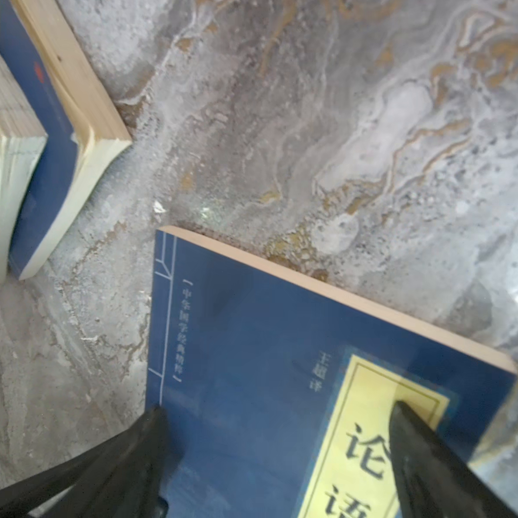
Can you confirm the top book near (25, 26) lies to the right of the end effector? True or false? False
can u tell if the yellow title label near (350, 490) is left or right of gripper Right
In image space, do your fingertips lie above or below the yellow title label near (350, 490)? Above
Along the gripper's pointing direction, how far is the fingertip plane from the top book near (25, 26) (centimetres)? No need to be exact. Roughly 9 cm
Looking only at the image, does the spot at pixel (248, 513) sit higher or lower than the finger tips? Lower
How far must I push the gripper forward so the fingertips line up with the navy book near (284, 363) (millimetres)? Roughly 20 mm
